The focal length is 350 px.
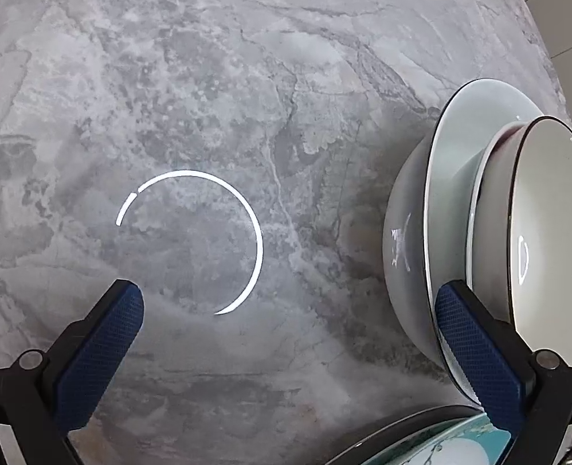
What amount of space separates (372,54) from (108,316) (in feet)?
0.672

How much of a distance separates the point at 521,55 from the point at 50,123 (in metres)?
0.433

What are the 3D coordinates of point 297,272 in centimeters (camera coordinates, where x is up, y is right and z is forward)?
(-1.9, 0.5, 17.1)

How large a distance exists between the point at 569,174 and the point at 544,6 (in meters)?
2.675

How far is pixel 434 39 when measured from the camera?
0.749 ft

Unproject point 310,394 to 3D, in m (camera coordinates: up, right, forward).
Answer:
(-0.083, 0.012, 0.168)

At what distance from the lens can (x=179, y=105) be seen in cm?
15.3

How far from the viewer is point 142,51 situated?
0.480ft

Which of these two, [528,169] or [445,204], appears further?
[528,169]

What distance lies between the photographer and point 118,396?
0.424ft

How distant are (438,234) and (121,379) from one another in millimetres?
141

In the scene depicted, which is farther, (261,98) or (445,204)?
(261,98)

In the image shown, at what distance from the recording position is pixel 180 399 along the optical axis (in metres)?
0.142

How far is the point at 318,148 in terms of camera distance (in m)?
0.180

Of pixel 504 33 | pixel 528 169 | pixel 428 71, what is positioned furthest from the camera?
pixel 504 33

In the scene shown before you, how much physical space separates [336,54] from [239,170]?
9.6 centimetres

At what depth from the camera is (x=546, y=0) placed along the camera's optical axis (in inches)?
61.98

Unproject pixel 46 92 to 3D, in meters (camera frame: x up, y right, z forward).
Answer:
(0.060, -0.112, 0.127)

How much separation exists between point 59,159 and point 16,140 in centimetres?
2.5

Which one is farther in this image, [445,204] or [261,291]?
[261,291]

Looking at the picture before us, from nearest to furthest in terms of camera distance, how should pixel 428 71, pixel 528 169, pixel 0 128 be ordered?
1. pixel 0 128
2. pixel 528 169
3. pixel 428 71

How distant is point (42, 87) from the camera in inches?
4.97

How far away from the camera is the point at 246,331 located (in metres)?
0.158
